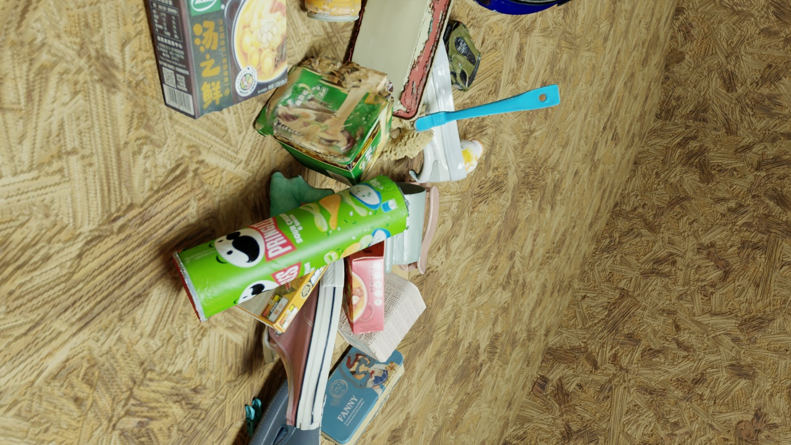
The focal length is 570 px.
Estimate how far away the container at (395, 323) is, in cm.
85.6
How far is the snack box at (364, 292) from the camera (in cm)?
75.0
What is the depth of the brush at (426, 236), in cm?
88.0
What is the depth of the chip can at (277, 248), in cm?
58.0
